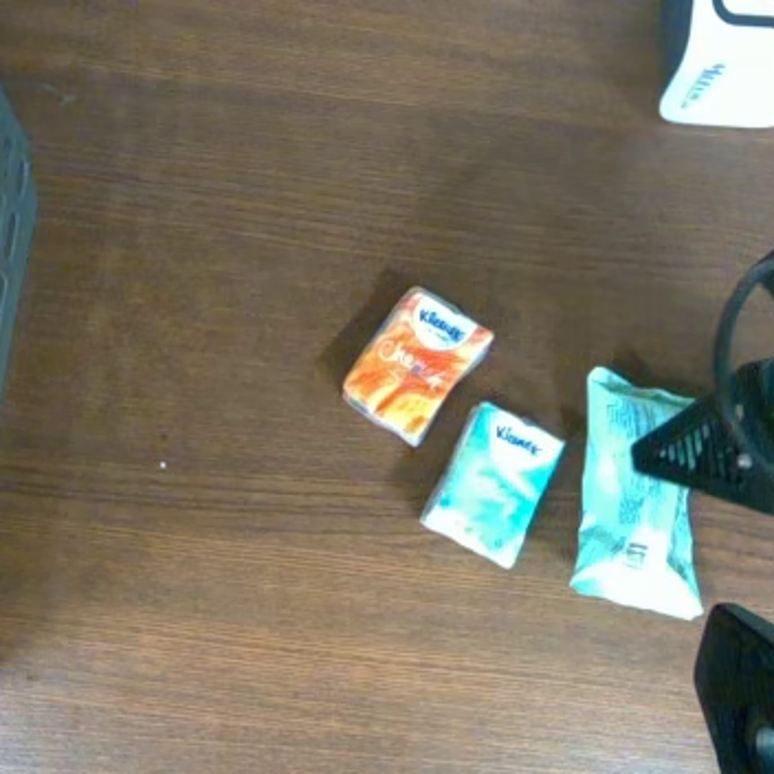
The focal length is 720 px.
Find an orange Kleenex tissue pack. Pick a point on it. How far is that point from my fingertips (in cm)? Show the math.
Where the fingertips would meet: pixel (344, 651), depth ≈ 9.5 cm
Orange Kleenex tissue pack: pixel (425, 350), depth ≈ 39.8 cm
Ahead = object depth - fingertip depth = 39.8 - 9.5 = 30.3 cm
Right of the fingertips ≈ 4.2 cm
Down from the fingertips ≈ -6.0 cm
Straight-line distance = √(ahead² + right² + down²) = √(30.3² + 4.2² + (-6.0)²) = 31.2 cm
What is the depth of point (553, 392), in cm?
42.2
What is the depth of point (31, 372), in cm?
41.6
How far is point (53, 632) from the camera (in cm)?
38.7
